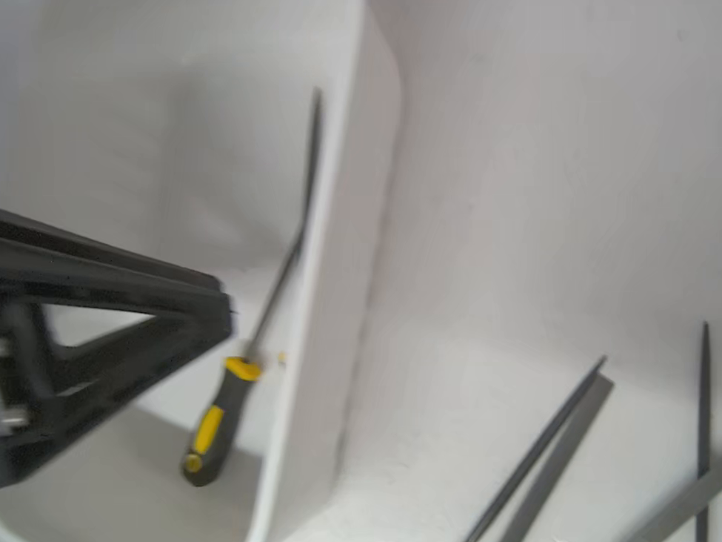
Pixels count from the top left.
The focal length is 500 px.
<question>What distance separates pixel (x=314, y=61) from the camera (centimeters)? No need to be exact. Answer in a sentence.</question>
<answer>Pixel (x=314, y=61) is at a depth of 25 centimeters.</answer>
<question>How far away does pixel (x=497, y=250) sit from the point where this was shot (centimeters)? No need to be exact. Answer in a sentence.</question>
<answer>Along the camera's viewing axis, pixel (x=497, y=250) is 21 centimeters out.</answer>
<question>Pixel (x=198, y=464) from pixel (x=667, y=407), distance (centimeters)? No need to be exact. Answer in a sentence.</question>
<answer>The distance from pixel (x=198, y=464) to pixel (x=667, y=407) is 20 centimeters.</answer>
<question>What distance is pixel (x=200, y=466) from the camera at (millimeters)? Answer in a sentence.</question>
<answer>The camera is separated from pixel (x=200, y=466) by 232 millimeters.</answer>
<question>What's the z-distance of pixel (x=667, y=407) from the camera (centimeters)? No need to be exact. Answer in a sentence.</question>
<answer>The estimated depth of pixel (x=667, y=407) from the camera is 17 centimeters.</answer>
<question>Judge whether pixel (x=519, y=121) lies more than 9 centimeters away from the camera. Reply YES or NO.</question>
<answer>YES</answer>
